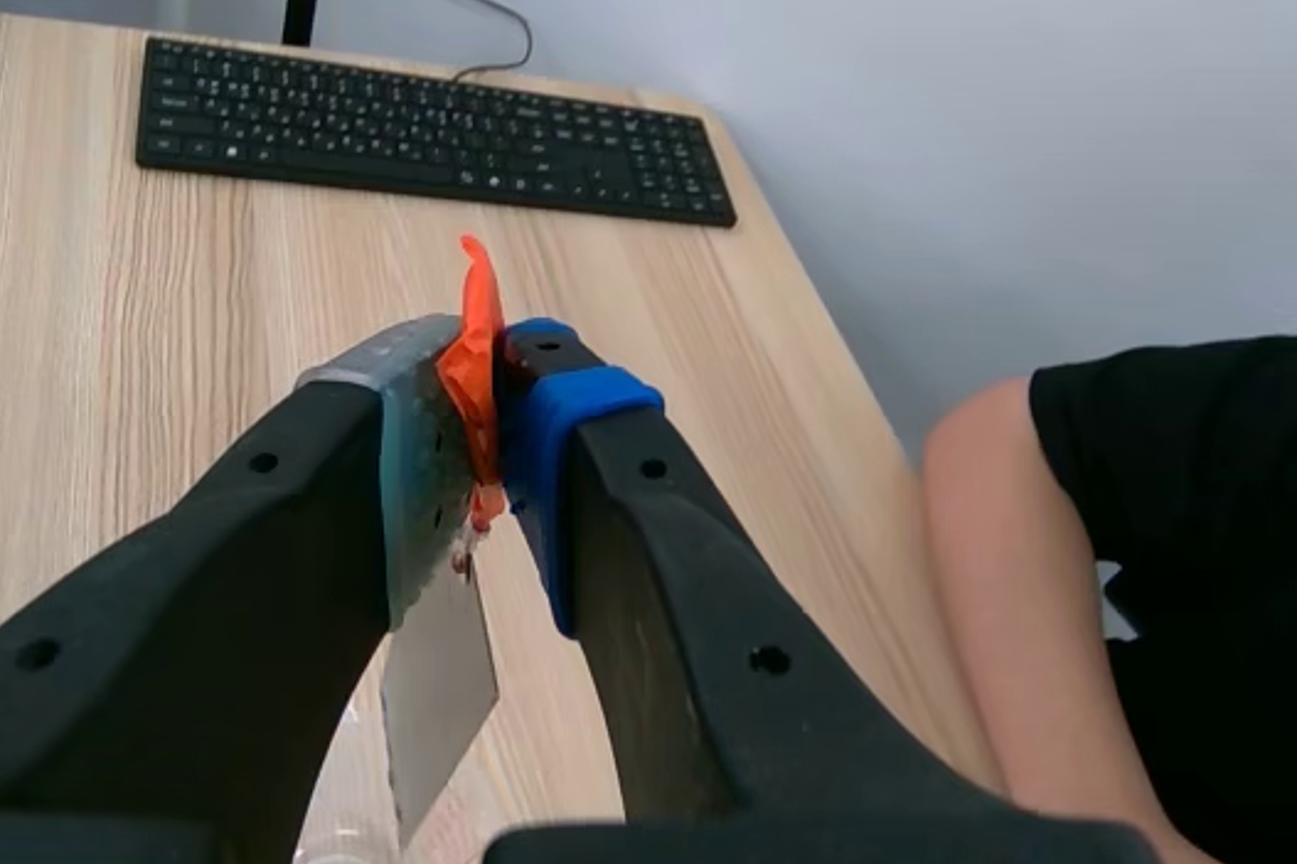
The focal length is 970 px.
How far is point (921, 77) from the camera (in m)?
0.73
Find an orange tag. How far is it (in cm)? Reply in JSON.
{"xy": [463, 368], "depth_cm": 11.8}
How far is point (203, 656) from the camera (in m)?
0.07
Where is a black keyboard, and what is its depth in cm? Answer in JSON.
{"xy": [235, 114], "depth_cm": 61.3}
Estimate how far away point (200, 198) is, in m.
0.57
